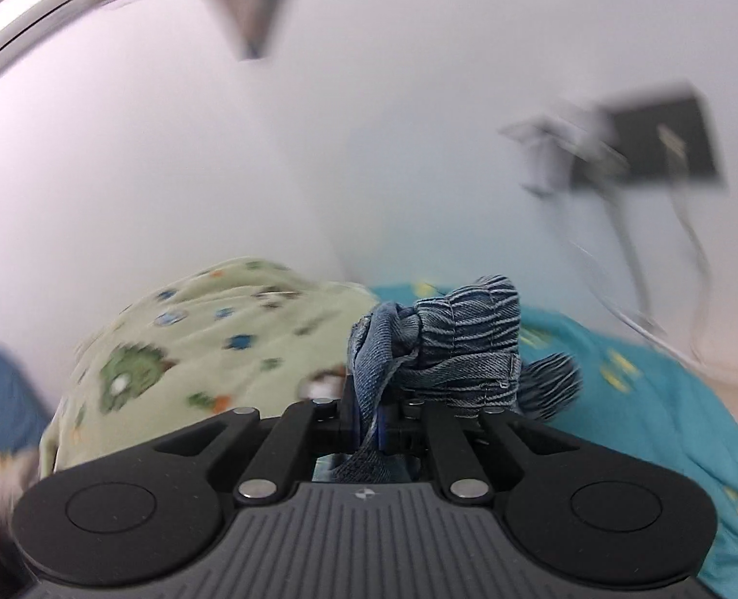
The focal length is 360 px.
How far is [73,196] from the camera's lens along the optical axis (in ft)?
2.876

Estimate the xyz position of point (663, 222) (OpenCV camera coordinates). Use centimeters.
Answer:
(29.1, -7.5, 26.3)

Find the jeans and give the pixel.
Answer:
(463, 330)

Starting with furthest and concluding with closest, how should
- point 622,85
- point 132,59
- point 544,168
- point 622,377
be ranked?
point 132,59 > point 544,168 > point 622,377 > point 622,85

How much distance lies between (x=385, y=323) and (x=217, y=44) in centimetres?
133.1

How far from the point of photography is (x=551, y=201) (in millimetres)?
381

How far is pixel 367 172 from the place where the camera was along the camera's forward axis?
721mm

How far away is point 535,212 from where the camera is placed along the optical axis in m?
0.414

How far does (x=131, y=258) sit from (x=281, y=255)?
51.6cm

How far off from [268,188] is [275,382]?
2.703ft

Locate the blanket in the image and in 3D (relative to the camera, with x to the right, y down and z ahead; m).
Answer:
(196,339), at (-0.350, 0.082, 0.675)

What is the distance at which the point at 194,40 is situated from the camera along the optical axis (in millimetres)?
961

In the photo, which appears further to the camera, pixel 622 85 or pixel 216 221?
pixel 216 221

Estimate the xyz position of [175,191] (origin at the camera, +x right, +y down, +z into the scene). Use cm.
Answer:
(-63.3, -35.3, 102.7)

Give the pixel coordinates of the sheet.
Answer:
[632, 393]

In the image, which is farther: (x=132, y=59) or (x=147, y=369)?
(x=132, y=59)

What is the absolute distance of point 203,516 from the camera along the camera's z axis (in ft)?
0.151

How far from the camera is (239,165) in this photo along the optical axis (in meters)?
1.100

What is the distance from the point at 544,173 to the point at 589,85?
12.2cm

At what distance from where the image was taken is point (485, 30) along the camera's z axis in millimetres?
306
